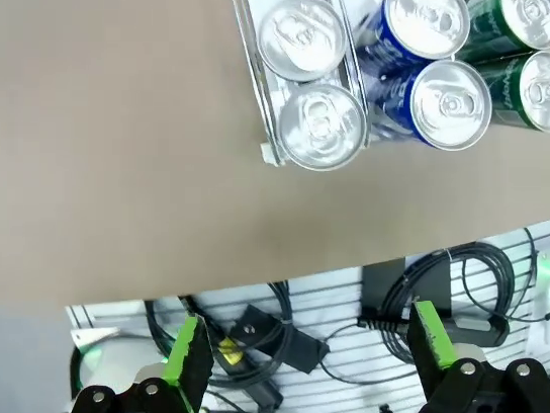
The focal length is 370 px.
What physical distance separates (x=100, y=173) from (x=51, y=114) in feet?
0.296

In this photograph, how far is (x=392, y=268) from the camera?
500mm

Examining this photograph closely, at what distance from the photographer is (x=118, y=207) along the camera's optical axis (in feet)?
1.177

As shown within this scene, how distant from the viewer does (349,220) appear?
34.8 centimetres

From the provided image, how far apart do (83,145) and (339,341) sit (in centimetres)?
46.1

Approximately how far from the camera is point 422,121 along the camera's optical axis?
0.186 m

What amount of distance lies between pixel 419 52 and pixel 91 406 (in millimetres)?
213

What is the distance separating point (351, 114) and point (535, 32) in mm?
132

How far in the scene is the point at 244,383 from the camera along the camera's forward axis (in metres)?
0.540

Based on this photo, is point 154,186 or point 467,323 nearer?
point 154,186

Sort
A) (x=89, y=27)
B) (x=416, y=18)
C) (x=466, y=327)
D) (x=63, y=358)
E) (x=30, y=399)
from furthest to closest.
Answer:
(x=30, y=399) → (x=63, y=358) → (x=466, y=327) → (x=89, y=27) → (x=416, y=18)

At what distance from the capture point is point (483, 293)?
0.523m

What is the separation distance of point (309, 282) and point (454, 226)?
24.3 cm

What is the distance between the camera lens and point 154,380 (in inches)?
3.93

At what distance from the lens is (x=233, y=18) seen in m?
0.306

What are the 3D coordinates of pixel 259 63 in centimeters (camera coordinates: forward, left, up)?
(31.4, 1.4, 12.9)

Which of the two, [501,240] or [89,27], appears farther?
[501,240]

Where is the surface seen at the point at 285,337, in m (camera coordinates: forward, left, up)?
(0.522, -0.015, -0.195)

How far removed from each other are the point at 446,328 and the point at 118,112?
1.698ft

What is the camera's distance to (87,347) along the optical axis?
1.882ft

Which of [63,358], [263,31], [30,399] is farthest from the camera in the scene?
[30,399]

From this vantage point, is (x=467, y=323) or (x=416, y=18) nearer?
(x=416, y=18)

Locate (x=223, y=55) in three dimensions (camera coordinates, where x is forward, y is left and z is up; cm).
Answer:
(31.5, 4.7, 13.9)
